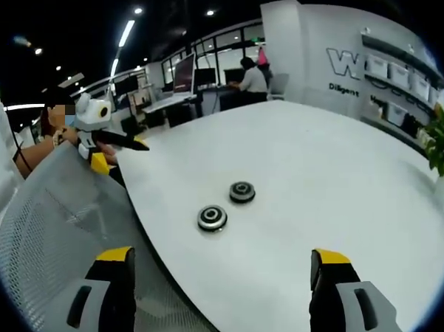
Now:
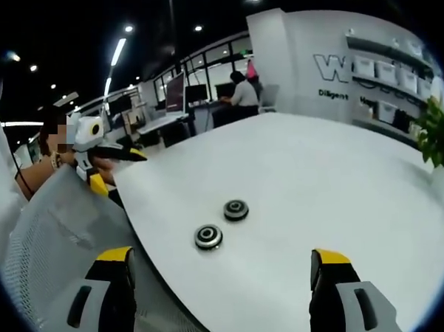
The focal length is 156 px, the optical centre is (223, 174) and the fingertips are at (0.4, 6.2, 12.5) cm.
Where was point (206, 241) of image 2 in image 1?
[209, 222]
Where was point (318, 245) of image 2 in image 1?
[319, 244]
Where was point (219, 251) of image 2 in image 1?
[223, 234]
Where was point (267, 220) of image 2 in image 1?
[273, 206]
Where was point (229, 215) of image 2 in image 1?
[235, 197]
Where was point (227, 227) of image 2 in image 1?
[232, 209]
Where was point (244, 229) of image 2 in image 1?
[249, 212]
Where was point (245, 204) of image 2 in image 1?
[252, 187]
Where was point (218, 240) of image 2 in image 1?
[222, 223]
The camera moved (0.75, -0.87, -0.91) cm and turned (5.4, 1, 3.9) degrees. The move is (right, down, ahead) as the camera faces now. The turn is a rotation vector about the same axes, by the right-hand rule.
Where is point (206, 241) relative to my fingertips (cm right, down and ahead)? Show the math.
Match in image 1: (209, 222)
Lens distortion: small
Corrected for the turn = (209, 222) rotated by (-5.4, -1, -3.9) degrees = (210, 240)
Disparity in x = 210 - 206 = 4 px, too small to triangulate
Estimated depth ~ 21.2 cm
Right of the camera ~ -2.5 cm
Down from the camera ~ 9.8 cm
From the fingertips = (right, down, depth) - fingertips = (-2.5, 9.8, 21.2) - (0.4, 6.2, 12.5) = (-2.9, 3.6, 8.7) cm
Would the fingertips close on that exact spot? no
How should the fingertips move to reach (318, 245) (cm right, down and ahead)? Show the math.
Match in image 1: (319, 244)
Lens distortion: too large to triangulate
Estimated depth ~ 18.6 cm
Right of the camera ~ 14.3 cm
Down from the camera ~ 10.7 cm
From the fingertips = (right, down, depth) - fingertips = (14.3, 10.7, 18.6) - (0.4, 6.2, 12.5) = (13.9, 4.5, 6.1) cm
Would the fingertips close on that exact spot? no
